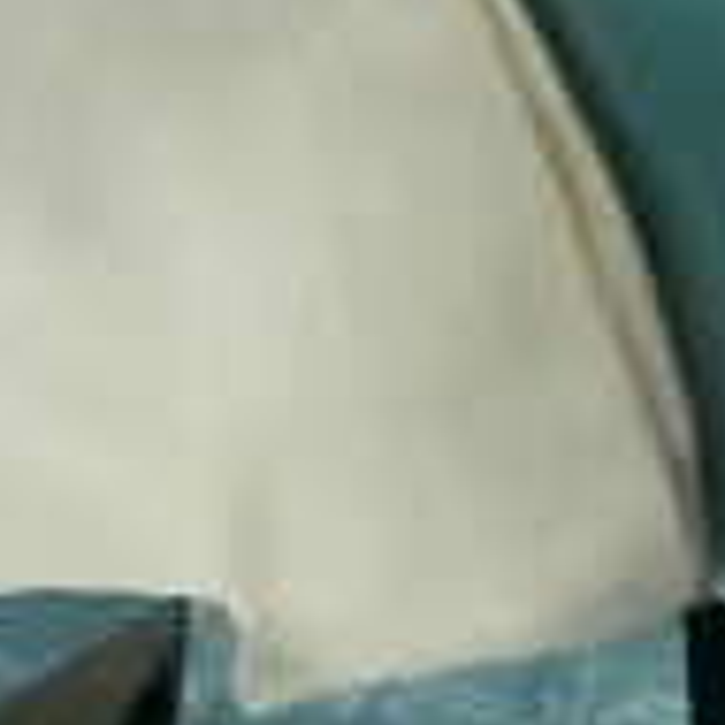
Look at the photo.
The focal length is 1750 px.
Q: Which one is more distant from the lens: the surface at (309, 41) or the surface at (179, 194)?
1) the surface at (179, 194)
2) the surface at (309, 41)
A: 1
Q: Which one is more distant from the lens: the surface at (644, 278) or the surface at (454, 438)?
1) the surface at (454, 438)
2) the surface at (644, 278)
A: 1
Q: How distant is the surface at (621, 316) from the surface at (599, 461)?
A: 19 mm
Q: How far does the surface at (599, 461) lie from the point of view of this shot?
1) 351 mm
2) 74 mm
3) 161 mm
4) 768 mm
A: 3
Q: How far does the camera sit from the surface at (621, 316)?
1) 147 mm
2) 72 mm
A: 1
